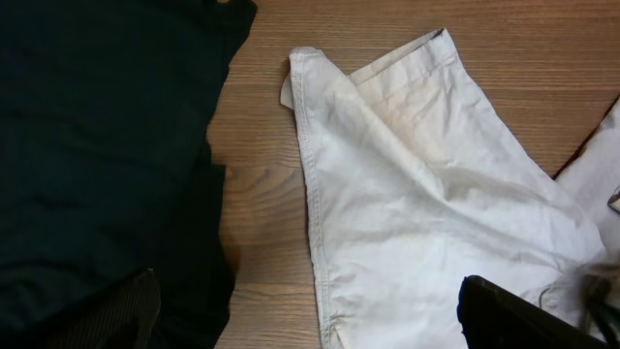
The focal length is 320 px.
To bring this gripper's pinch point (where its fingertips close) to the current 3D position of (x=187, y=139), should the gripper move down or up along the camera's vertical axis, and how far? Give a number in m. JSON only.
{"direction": "up", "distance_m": 0.070}

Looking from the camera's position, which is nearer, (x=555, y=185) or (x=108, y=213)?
(x=108, y=213)

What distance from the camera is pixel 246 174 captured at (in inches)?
13.28

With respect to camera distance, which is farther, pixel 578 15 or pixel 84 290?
pixel 578 15

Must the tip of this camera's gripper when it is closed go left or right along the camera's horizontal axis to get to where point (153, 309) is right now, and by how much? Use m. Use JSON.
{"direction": "left", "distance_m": 0.046}

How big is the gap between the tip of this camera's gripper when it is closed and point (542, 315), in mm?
58

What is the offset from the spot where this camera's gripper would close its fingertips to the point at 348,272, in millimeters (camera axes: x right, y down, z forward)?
(41, 72, 247)

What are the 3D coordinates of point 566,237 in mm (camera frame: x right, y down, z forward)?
(291, 70, 355)

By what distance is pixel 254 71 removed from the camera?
339 mm

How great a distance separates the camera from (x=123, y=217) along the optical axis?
11.74 inches

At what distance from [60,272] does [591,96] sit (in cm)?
58.6

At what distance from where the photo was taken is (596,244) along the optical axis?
357 millimetres

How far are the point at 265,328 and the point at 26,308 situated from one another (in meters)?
0.22

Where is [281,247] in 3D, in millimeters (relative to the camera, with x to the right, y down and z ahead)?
(-32, 77, 339)

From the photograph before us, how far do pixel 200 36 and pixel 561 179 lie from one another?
42.3 cm

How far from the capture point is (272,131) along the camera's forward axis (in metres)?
0.34

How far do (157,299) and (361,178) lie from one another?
10.66 inches

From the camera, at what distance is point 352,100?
1.117ft

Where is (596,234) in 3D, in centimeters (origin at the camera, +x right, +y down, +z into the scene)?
(32.7, 6.7, 35.7)

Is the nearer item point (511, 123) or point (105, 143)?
point (105, 143)

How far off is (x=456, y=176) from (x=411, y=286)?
0.13 metres

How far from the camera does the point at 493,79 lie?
35.3 centimetres

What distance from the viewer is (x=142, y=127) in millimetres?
305

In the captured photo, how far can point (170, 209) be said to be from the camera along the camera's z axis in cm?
30.8

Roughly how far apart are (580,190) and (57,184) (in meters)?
0.55
